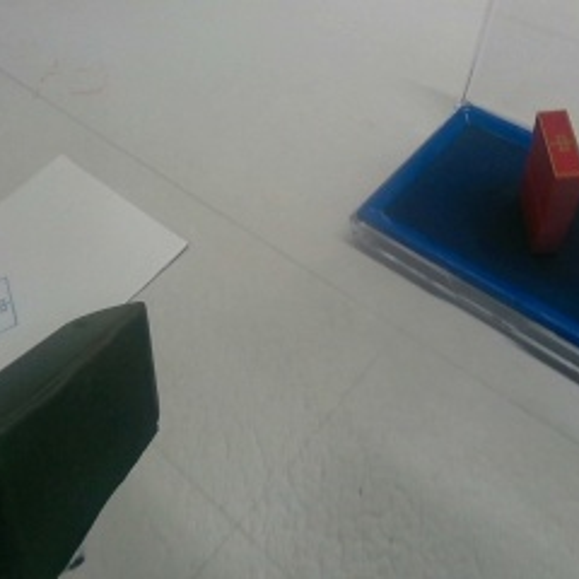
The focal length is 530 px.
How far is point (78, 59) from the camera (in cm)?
32.8
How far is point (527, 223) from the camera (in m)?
0.21
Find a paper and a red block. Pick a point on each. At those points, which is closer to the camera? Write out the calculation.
Paper: at (66, 249), depth: about 24.6 cm
Red block: at (556, 172), depth: about 16.7 cm
Compare the depths: 16.7 < 24.6
Answer: red block
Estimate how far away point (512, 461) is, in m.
0.18
